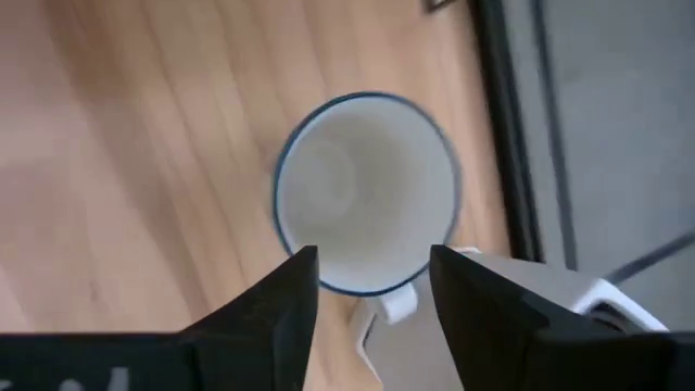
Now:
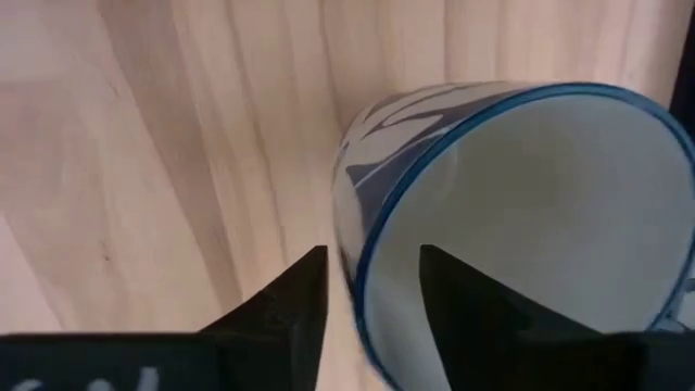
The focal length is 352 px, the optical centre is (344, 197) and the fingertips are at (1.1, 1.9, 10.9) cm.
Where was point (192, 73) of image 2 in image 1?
[154, 140]
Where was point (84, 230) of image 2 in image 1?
[74, 275]
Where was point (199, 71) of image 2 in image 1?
[159, 138]
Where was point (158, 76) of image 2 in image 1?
[128, 146]
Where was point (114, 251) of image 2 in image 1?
[99, 290]
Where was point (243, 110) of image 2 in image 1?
[195, 163]
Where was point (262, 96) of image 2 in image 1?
[207, 152]
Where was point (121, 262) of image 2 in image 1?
[107, 299]
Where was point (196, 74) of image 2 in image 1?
[156, 141]
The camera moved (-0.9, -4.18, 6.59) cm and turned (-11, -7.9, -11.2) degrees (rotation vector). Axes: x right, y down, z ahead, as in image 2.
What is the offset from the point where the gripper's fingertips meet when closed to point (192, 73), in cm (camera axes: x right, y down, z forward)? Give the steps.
Match in image 1: (154, 140)
Lens distortion: small
With the camera's turn undone = (154, 140) rotated by (11, 7.9, 11.2) degrees = (224, 42)
Shift in x = 224 − 192 = 32 px
Pixels from centre = 224 − 344 = -120 px
Depth = (focal length × move right − pixels from centre × move ahead) ÷ shift = (352 × (-0.9) − (-120) × 6.59) ÷ 32 = (-316.8 − (-790.8)) ÷ 32 = 474 ÷ 32 = 14.8 cm
Right of the camera = (x − centre x) × depth ÷ focal length = (192 − 344) × 14.8 ÷ 352 = -6.4 cm
Down from the camera = (y − centre y) × depth ÷ focal length = (73 − 197) × 14.8 ÷ 352 = -5.2 cm
From the fingertips = (right, down, depth) − fingertips = (-6.4, -5.2, 14.8) − (1.1, 1.9, 10.9) = (-7.5, -7.1, 3.9) cm
Between the fingers? no
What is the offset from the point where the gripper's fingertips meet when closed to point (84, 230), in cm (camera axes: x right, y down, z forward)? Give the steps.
Match in image 1: (74, 275)
Lens distortion: small
With the camera's turn undone = (74, 275) rotated by (11, 7.9, 11.2) degrees = (143, 159)
Shift in y = 159 − 230 = -71 px
Pixels from centre = 159 − 197 = -38 px
Depth = (focal length × move down − pixels from centre × move ahead) ÷ shift = (352 × (-4.18) − (-38) × 6.59) ÷ (-71) = (-1471.36 − (-250.42)) ÷ (-71) = -1220.94 ÷ (-71) = 17.2 cm
Right of the camera ≈ -12.9 cm
Down from the camera ≈ 1.6 cm
From the fingertips = (right, down, depth) − fingertips = (-12.9, 1.6, 17.2) − (1.1, 1.9, 10.9) = (-14.0, -0.3, 6.3) cm
Between the fingers? no
